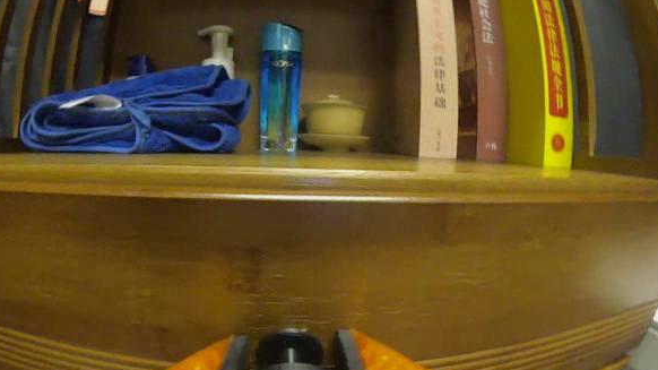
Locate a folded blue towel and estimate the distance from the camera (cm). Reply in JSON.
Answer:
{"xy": [141, 111], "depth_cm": 24.2}

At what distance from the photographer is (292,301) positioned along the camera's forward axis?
6.09 inches

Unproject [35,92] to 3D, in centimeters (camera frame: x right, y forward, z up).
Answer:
(-31.4, 29.7, 12.1)

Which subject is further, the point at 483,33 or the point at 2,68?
the point at 483,33

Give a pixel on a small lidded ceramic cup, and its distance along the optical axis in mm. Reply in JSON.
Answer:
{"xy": [335, 120], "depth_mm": 442}

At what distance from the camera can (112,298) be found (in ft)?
0.468

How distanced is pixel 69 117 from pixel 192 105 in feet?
0.347

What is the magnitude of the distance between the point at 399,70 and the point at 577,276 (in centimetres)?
39.2

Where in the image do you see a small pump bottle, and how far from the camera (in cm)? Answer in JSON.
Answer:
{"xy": [218, 49], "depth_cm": 46.0}

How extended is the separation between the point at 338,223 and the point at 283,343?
64mm

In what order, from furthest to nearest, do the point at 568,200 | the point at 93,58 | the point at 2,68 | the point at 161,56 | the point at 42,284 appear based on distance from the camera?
the point at 161,56, the point at 93,58, the point at 2,68, the point at 568,200, the point at 42,284

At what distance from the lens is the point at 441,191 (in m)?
0.160

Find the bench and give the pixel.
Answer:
[277,170]

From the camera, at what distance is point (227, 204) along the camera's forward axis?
0.148 m

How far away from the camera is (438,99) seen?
36.0 cm

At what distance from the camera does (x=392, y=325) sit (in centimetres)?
16.2

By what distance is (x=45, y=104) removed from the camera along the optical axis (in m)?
0.232

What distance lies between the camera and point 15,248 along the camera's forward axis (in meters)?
0.133

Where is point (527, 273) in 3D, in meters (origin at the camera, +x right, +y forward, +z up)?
(0.106, 0.171, -0.052)

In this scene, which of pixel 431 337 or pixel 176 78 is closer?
pixel 431 337

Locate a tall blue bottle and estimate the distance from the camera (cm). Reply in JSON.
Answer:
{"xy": [279, 86], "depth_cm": 45.2}

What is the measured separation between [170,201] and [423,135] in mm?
282
